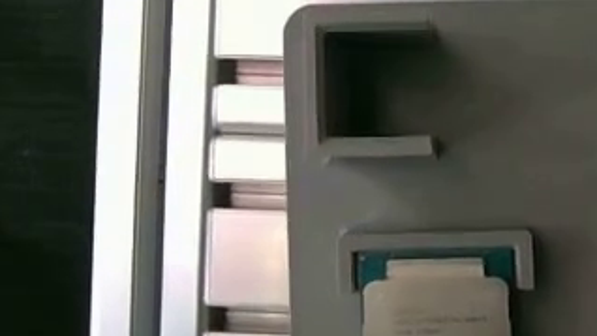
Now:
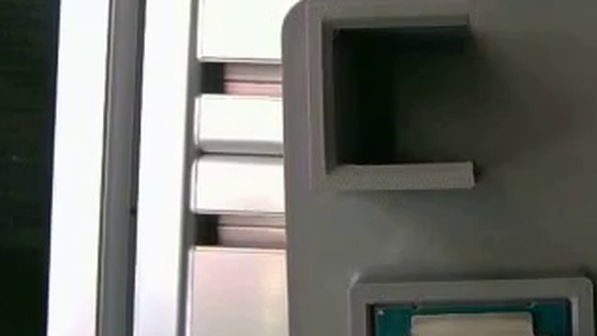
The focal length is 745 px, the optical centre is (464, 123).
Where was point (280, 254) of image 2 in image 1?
[282, 214]
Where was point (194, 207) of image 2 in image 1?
[212, 177]
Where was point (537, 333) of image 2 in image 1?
[488, 274]
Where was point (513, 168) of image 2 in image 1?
[470, 144]
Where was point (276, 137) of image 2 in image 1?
[280, 119]
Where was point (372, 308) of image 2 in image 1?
[356, 255]
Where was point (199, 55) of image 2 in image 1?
[216, 53]
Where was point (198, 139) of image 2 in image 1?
[215, 122]
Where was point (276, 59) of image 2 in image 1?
[279, 56]
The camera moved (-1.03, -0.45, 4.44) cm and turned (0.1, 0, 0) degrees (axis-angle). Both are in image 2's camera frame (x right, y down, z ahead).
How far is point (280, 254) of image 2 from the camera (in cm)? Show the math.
Match in image 1: (282, 214)
Lens distortion: small
Corrected for the turn = (282, 214) rotated by (-0.1, 0, 0) degrees = (282, 215)
Disparity in y = 215 - 254 = -39 px
Pixels from centre = 215 - 123 = 92 px
Depth = (focal length × move down - pixels from centre × move ahead) / disparity = (745 × (-0.45) - 92 × 4.44) / (-39) = (-335.25 - 408.48) / (-39) = -743.73 / (-39) = 19.1 cm
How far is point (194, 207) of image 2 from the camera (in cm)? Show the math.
Match in image 1: (212, 177)
Lens distortion: small
Corrected for the turn = (212, 177) rotated by (-0.1, 0, 0) degrees = (212, 178)
Disparity in y = 178 - 207 = -29 px
Pixels from centre = 178 - 123 = 55 px
Depth = (focal length × move down - pixels from centre × move ahead) / disparity = (745 × (-0.45) - 55 × 4.44) / (-29) = (-335.25 - 244.2) / (-29) = -579.45 / (-29) = 20.0 cm
